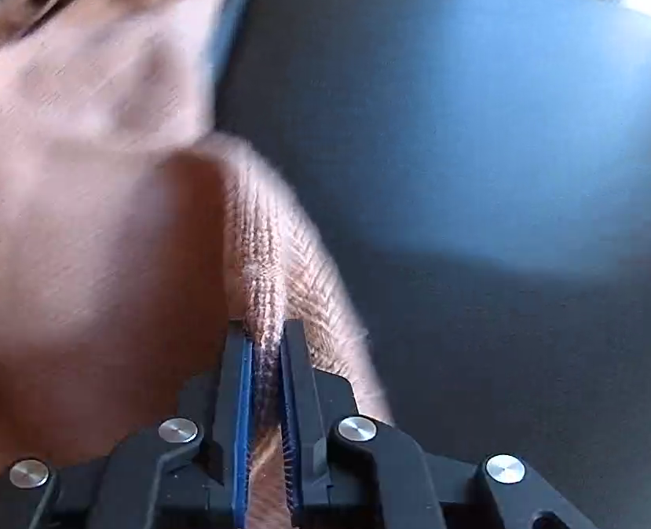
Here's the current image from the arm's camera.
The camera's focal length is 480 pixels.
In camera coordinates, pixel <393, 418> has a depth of 18.4 centimeters.
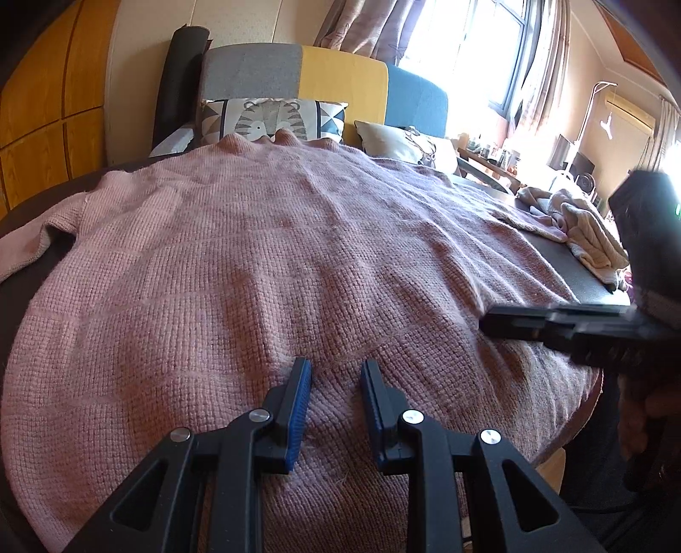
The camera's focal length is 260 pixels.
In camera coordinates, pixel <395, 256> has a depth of 19.2 centimeters.
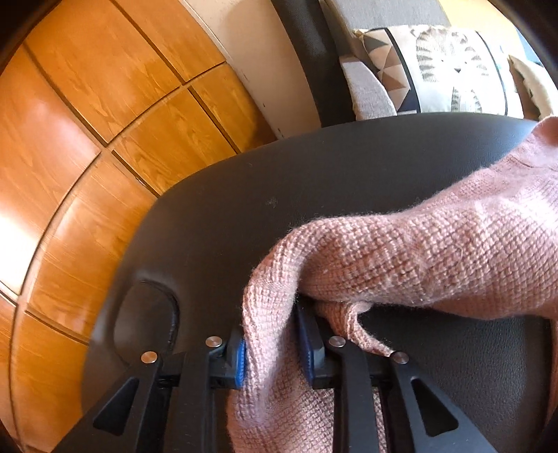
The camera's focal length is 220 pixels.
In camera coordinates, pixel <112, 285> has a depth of 31.1 centimeters.
